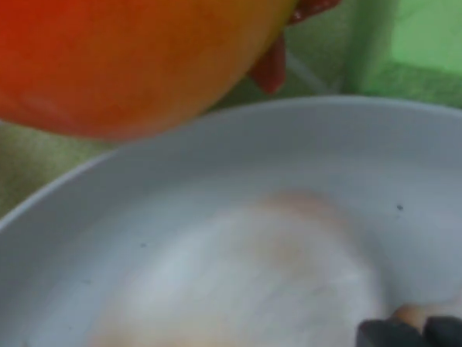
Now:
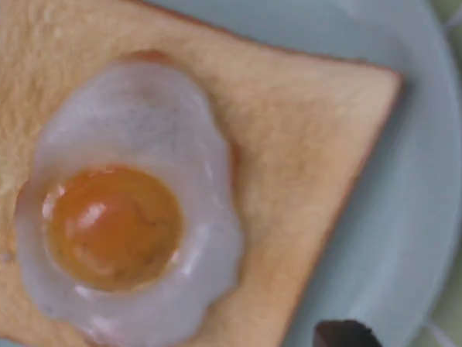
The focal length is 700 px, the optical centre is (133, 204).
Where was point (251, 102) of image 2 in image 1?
out of view
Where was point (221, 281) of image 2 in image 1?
out of view
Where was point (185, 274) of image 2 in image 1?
out of view
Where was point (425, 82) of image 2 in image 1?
out of view
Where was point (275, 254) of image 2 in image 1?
out of view
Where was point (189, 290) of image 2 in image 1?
out of view
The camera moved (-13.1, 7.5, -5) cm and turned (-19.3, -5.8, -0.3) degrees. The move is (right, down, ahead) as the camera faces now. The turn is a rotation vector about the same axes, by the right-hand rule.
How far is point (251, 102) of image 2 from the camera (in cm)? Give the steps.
Same point in image 1: out of view, so can't triangulate
Estimated depth ≈ 19.0 cm
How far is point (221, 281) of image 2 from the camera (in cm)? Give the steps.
Same point in image 1: out of view, so can't triangulate
Estimated depth ≈ 19.7 cm
